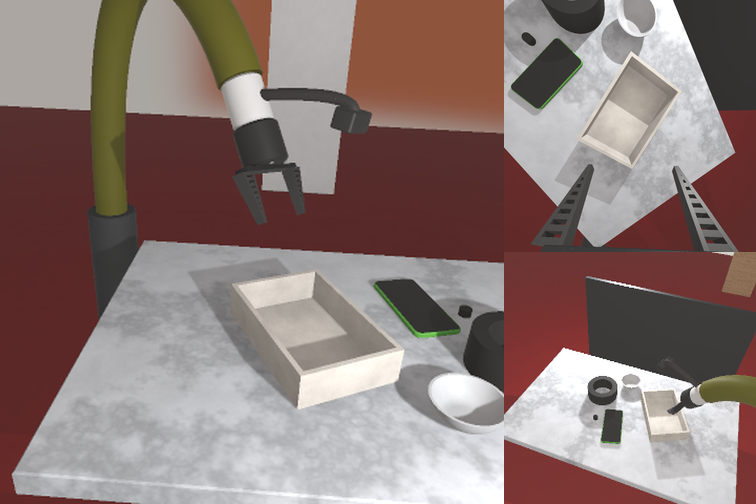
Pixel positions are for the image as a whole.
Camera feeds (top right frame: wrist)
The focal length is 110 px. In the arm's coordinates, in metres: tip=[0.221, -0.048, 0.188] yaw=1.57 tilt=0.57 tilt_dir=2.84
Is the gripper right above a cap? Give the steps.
Cap: pixel (529, 38)
Where the gripper would land: (621, 137)
Gap right in the picture: about -0.180 m
Gap up in the picture: about 0.203 m
Picture right, in the arm's axes = (cos(yaw), sin(yaw)) = (cos(1.57), sin(1.57)) = (0.001, 1.000)
Picture up, in the arm's axes = (-sin(yaw), cos(yaw)) = (-1.000, 0.001)
Move = gap right * picture right + gap up * picture up = -0.180 * (0.001, 1.000) + 0.203 * (-1.000, 0.001) = (-0.203, -0.180) m
Goal = tip + move = (0.221, -0.048) + (-0.203, -0.180) = (0.018, -0.228) m
Distance to move = sqrt((-0.203)^2 + (-0.180)^2) = 0.271 m
Lined up (within 0.02 m)? 0.271 >= 0.02, so no
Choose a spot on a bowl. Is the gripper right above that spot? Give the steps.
Bowl: pixel (636, 17)
Where the gripper would land: (621, 137)
Gap right in the picture: about 0.035 m
Gap up in the picture: about 0.275 m
Picture right, in the arm's axes = (cos(yaw), sin(yaw)) = (cos(1.57), sin(1.57)) = (0.001, 1.000)
Picture up, in the arm's axes = (-sin(yaw), cos(yaw)) = (-1.000, 0.001)
Move = gap right * picture right + gap up * picture up = 0.035 * (0.001, 1.000) + 0.275 * (-1.000, 0.001) = (-0.275, 0.035) m
Goal = tip + move = (0.221, -0.048) + (-0.275, 0.035) = (-0.054, -0.013) m
Distance to move = sqrt((-0.275)^2 + 0.035^2) = 0.277 m
Lined up (within 0.02 m)? 0.277 >= 0.02, so no
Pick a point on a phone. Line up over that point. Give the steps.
Phone: pixel (547, 74)
Where the gripper would land: (621, 137)
Gap right in the picture: about -0.155 m
Gap up in the picture: about 0.140 m
Picture right, in the arm's axes = (cos(yaw), sin(yaw)) = (cos(1.57), sin(1.57)) = (0.001, 1.000)
Picture up, in the arm's axes = (-sin(yaw), cos(yaw)) = (-1.000, 0.001)
Move = gap right * picture right + gap up * picture up = -0.155 * (0.001, 1.000) + 0.140 * (-1.000, 0.001) = (-0.140, -0.155) m
Goal = tip + move = (0.221, -0.048) + (-0.140, -0.155) = (0.081, -0.203) m
Distance to move = sqrt((-0.140)^2 + (-0.155)^2) = 0.209 m
Lined up before moving (within 0.02 m)? 0.209 >= 0.02, so no
